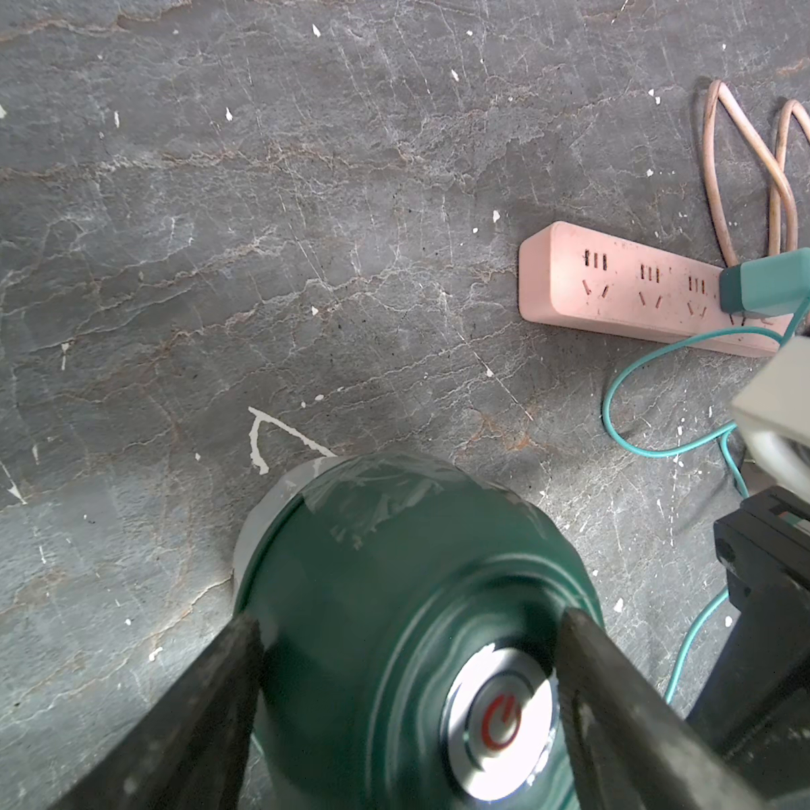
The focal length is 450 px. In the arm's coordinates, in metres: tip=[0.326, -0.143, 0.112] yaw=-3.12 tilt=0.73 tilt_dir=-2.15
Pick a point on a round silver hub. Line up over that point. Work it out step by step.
Round silver hub: at (495, 721)
Spot straight below the gripper: (406, 643)
Offset right in the image ≈ 0.012 m
Offset up in the image ≈ -0.010 m
Image right, in the arm's axes = (cos(yaw), sin(yaw)) = (cos(-3.12), sin(-3.12)) = (-1.000, -0.022)
Image up, in the arm's axes = (-sin(yaw), cos(yaw)) = (0.022, -1.000)
Move = offset right * image right + offset up * image up = 0.012 * (-1.000, -0.022) + (-0.010) * (0.022, -1.000) = (-0.012, 0.010) m
New position = tip + move = (0.326, -0.143) + (-0.012, 0.010) = (0.314, -0.133) m
Distance to move = sqrt((-0.012)^2 + 0.010^2) = 0.016 m
Lined up before moving (within 0.02 m)? 0.016 < 0.02, so yes
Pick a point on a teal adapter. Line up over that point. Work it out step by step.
Teal adapter: at (771, 281)
Spot straight below the gripper: (406, 643)
Offset right in the image ≈ 0.249 m
Offset up in the image ≈ 0.122 m
Image right, in the arm's axes = (cos(yaw), sin(yaw)) = (cos(-3.12), sin(-3.12)) = (-1.000, -0.022)
Image up, in the arm's axes = (-sin(yaw), cos(yaw)) = (0.022, -1.000)
Move = offset right * image right + offset up * image up = 0.249 * (-1.000, -0.022) + 0.122 * (0.022, -1.000) = (-0.246, -0.127) m
New position = tip + move = (0.326, -0.143) + (-0.246, -0.127) = (0.080, -0.270) m
Distance to move = sqrt((-0.246)^2 + (-0.127)^2) = 0.277 m
Lined up before moving (within 0.02 m)? 0.277 >= 0.02, so no
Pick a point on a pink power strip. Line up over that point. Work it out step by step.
Pink power strip: at (622, 287)
Spot straight below the gripper: (406, 643)
Offset right in the image ≈ 0.162 m
Offset up in the image ≈ 0.116 m
Image right, in the arm's axes = (cos(yaw), sin(yaw)) = (cos(-3.12), sin(-3.12)) = (-1.000, -0.022)
Image up, in the arm's axes = (-sin(yaw), cos(yaw)) = (0.022, -1.000)
Move = offset right * image right + offset up * image up = 0.162 * (-1.000, -0.022) + 0.116 * (0.022, -1.000) = (-0.159, -0.120) m
New position = tip + move = (0.326, -0.143) + (-0.159, -0.120) = (0.167, -0.263) m
Distance to move = sqrt((-0.159)^2 + (-0.120)^2) = 0.199 m
Lined up before moving (within 0.02 m)? 0.199 >= 0.02, so no
